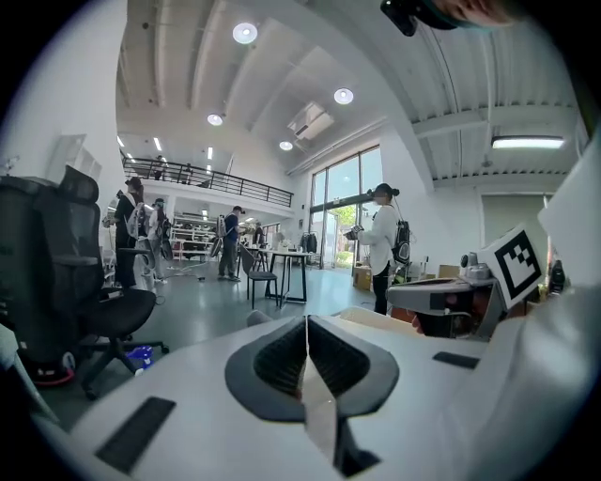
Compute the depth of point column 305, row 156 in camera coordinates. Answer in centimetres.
574.0 centimetres

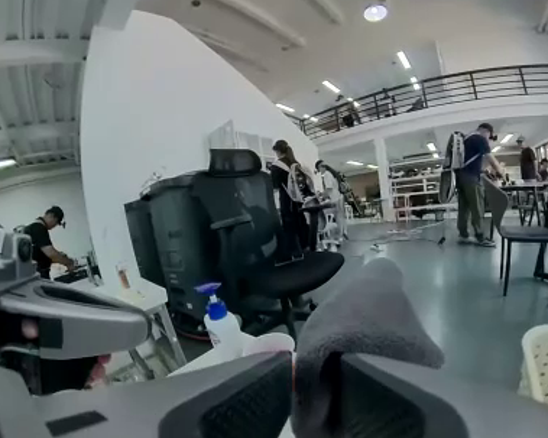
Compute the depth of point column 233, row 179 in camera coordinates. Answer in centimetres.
133.0 centimetres

